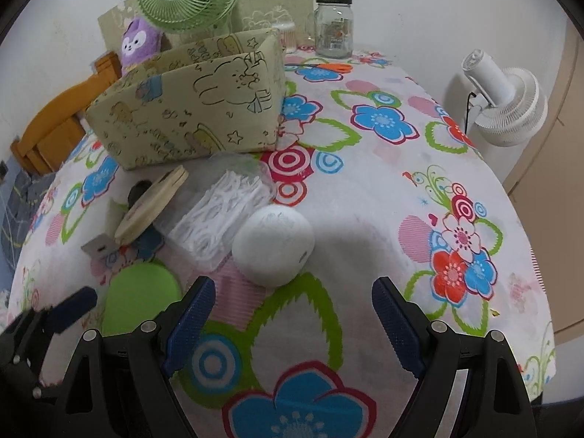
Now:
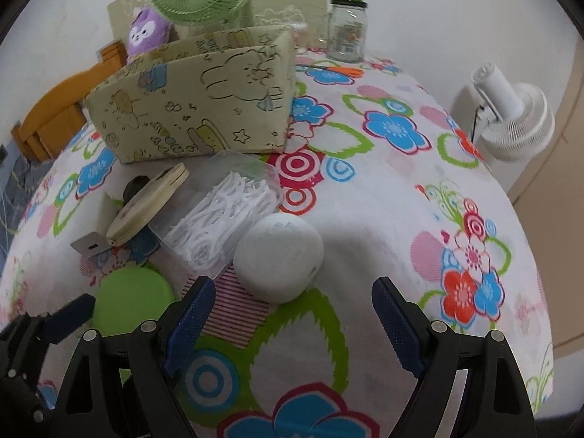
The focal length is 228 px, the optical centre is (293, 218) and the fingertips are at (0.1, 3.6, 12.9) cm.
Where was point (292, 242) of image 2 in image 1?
[284, 231]
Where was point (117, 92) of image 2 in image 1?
[116, 104]
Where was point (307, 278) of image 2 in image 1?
[300, 262]
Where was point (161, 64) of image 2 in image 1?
[156, 75]
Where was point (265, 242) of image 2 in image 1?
[260, 232]
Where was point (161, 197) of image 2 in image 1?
[163, 198]
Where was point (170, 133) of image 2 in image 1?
[169, 139]
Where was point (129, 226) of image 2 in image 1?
[135, 226]
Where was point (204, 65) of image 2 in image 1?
[196, 75]
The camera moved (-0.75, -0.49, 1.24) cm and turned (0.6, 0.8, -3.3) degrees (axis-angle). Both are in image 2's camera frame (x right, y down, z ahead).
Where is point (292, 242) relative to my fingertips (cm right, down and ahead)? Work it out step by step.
Same point in image 1: (284, 231)
Lens distortion: small
With the camera's turn undone = (284, 231) rotated by (-0.6, -0.8, 3.3) degrees = (280, 233)
Parallax in x = 280 − 292 = -12 px
Pixels from centre = 280 − 293 = -13 px
Depth = (focal length × move right − pixels from centre × move ahead) ÷ parallax = (228 × (-0.75) − (-13) × 1.24) ÷ (-12) = (-171 − (-16.12)) ÷ (-12) = -154.88 ÷ (-12) = 12.9 cm
Right of the camera = (x − centre x) × depth ÷ focal length = (292 − 293) × 12.9 ÷ 228 = -0.1 cm
Down from the camera = (y − centre y) × depth ÷ focal length = (242 − 218) × 12.9 ÷ 228 = 1.4 cm
Offset = (right, down, depth) − fingertips = (-0.1, 1.4, 12.9) − (0.1, 3.6, 12.9) = (-0.2, -2.2, 0.0) cm
Between the fingers? no
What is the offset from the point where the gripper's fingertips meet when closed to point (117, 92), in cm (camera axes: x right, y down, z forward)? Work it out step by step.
Same point in image 1: (116, 104)
Lens distortion: too large to triangulate
Depth ≈ 12.5 cm
Right of the camera ≈ -14.6 cm
Down from the camera ≈ -10.5 cm
Offset = (right, down, depth) − fingertips = (-14.6, -10.5, 12.5) − (0.1, 3.6, 12.9) = (-14.7, -14.1, -0.4) cm
Between the fingers? no
